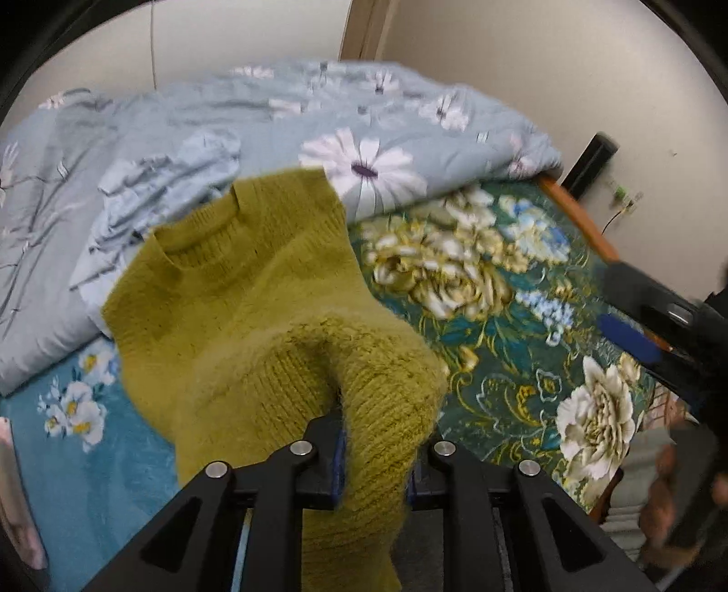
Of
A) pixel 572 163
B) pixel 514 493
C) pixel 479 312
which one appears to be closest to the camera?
pixel 514 493

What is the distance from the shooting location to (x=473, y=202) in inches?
18.94

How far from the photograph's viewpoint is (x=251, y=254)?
306 millimetres

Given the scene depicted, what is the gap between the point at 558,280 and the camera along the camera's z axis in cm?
42.8

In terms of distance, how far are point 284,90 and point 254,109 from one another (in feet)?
0.42

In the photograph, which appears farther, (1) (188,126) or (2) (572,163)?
(2) (572,163)

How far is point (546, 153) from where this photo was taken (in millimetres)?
523

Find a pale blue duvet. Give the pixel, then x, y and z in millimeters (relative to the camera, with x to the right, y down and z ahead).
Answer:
[364, 114], at (-8, -429, 474)

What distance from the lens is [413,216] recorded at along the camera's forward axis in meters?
0.43

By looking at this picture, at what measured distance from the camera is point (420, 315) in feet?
1.14

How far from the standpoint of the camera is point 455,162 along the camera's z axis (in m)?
0.43

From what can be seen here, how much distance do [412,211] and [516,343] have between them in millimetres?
263

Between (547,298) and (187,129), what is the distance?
2.736 feet

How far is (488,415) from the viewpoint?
0.978ft

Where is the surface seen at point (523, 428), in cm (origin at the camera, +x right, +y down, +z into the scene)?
(19.8, 14.0, 29.6)

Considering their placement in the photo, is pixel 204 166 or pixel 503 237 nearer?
pixel 204 166

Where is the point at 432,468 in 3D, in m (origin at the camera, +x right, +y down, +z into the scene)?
(0.020, 0.046, 0.076)

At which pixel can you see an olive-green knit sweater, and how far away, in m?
(255, 310), 0.282 m

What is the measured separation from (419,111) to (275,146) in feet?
1.25
